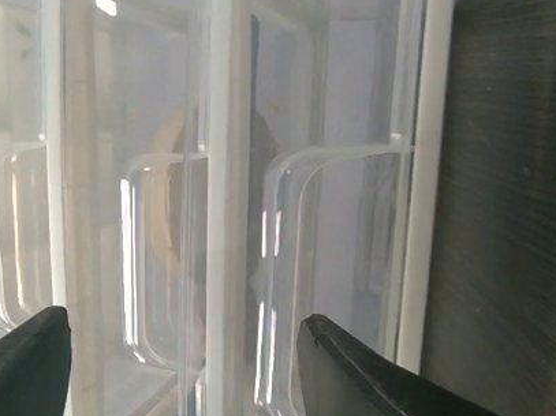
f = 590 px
Pixel column 504, row 225 is at a depth of 26 cm.
The estimated depth of pixel column 471, row 32 from the camera is 30 cm.
The camera depth at pixel column 62, row 363 is 13 cm.
A straight line from pixel column 504, row 225 to pixel column 4, row 345 would be 21 cm long.
The camera is separated from pixel column 119, row 333 by 25 cm.
Measured in 3D, the distance from pixel column 471, row 32 to pixel column 119, row 333 is 22 cm.
As for pixel column 4, row 345 and pixel column 146, row 57, the farther away is pixel column 146, row 57.
